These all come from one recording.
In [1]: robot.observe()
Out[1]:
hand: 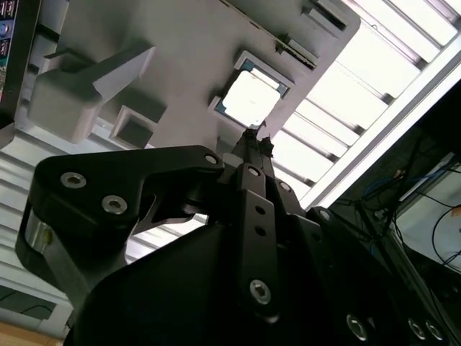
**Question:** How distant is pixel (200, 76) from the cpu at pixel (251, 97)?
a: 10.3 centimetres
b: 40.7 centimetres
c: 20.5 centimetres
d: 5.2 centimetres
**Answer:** d

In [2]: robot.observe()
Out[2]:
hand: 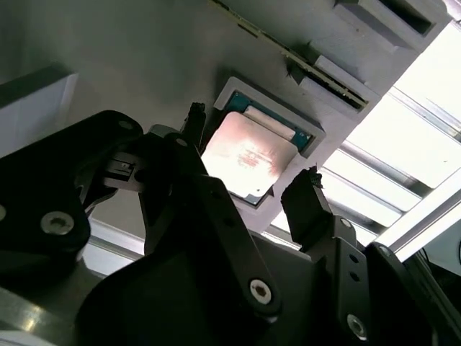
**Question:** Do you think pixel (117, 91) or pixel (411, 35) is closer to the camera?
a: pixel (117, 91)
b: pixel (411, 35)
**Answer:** b

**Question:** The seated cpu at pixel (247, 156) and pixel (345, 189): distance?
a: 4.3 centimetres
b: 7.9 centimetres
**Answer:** b

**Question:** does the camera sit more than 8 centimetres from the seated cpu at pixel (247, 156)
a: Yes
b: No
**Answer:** a

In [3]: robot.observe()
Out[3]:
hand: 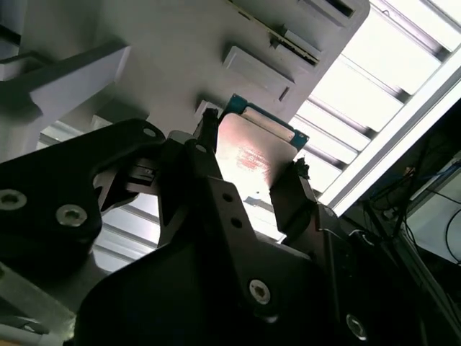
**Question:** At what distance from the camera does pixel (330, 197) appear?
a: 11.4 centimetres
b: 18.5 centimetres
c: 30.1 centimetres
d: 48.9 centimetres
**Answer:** c

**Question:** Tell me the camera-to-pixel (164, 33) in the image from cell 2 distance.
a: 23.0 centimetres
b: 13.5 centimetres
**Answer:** b

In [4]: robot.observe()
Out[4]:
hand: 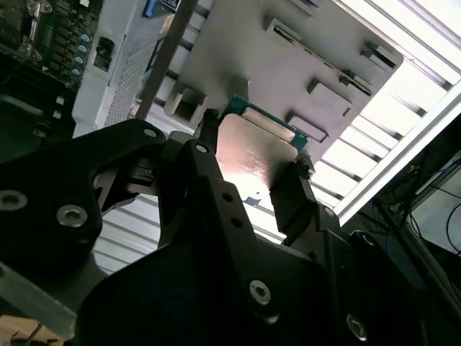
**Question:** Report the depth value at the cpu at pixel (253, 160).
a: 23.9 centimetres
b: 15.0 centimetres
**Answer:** b

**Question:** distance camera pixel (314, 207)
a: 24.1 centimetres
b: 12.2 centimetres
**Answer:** b

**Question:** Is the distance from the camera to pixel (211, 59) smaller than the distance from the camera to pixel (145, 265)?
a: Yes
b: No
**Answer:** b

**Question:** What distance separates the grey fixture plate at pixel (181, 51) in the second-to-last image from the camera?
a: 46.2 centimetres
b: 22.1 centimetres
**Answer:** b

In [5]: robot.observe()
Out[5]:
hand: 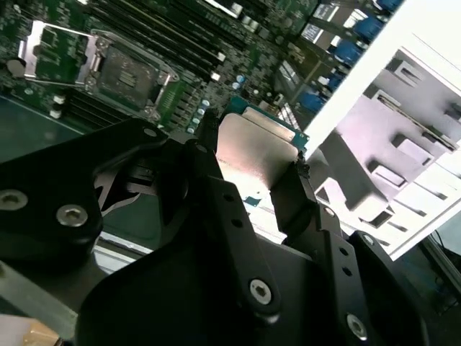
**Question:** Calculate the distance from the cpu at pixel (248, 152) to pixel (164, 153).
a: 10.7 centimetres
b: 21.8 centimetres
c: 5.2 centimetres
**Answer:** c

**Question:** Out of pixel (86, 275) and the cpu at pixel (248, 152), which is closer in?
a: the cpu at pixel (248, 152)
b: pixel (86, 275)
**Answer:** b

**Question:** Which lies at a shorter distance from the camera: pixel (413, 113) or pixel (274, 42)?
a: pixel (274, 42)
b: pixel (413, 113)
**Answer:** a

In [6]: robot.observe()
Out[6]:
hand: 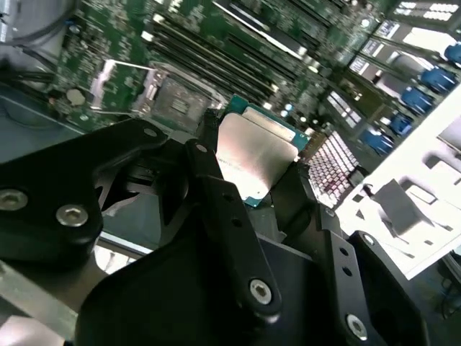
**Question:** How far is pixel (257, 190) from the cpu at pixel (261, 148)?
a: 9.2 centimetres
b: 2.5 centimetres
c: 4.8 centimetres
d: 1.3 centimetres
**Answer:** b

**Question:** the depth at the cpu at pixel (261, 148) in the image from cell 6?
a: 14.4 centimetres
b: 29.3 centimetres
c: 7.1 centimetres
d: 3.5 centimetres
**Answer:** a

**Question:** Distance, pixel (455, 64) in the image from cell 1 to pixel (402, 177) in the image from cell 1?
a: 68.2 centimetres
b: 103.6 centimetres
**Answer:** b

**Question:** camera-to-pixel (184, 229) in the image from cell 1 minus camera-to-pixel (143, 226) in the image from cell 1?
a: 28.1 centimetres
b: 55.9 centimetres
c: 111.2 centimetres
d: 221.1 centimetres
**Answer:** a

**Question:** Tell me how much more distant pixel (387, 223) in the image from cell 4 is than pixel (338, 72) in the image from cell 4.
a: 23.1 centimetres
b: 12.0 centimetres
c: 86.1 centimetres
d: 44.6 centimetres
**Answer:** c

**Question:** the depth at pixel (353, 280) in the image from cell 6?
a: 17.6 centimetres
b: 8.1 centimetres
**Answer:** b

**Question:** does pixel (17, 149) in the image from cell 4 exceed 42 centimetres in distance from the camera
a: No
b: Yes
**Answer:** a

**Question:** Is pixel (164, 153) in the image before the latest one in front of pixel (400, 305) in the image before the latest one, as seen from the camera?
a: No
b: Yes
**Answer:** a

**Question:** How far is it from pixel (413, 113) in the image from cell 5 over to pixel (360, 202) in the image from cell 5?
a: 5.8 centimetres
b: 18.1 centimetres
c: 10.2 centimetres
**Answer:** b

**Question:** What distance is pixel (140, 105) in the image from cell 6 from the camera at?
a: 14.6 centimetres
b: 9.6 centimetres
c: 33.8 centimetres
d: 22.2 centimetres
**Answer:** c

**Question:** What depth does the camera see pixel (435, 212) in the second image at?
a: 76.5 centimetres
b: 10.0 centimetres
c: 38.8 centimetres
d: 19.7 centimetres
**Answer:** d

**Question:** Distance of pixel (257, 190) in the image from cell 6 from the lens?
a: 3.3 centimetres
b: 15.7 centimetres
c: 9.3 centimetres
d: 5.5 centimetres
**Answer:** b

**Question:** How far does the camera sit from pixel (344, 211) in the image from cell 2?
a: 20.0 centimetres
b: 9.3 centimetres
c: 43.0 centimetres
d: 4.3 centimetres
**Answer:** a

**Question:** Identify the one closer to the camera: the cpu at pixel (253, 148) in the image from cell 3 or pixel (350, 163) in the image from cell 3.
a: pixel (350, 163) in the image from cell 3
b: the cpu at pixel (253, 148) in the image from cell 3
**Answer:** b

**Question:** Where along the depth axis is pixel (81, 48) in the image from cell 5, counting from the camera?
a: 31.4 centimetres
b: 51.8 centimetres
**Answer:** a

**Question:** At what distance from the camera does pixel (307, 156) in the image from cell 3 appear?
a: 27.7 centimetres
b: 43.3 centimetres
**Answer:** a

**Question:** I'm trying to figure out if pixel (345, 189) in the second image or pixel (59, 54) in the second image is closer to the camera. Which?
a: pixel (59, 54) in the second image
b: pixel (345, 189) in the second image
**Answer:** a

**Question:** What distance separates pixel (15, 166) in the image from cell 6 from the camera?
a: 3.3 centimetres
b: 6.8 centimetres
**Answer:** b

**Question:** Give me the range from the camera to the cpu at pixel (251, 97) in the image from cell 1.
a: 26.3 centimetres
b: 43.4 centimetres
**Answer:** a

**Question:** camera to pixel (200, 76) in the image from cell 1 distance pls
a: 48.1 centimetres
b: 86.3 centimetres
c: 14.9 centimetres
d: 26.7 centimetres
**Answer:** d

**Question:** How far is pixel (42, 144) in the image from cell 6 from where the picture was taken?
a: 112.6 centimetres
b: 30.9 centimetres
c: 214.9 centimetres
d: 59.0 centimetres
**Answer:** b

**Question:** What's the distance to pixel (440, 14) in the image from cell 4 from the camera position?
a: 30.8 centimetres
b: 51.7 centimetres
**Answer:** a

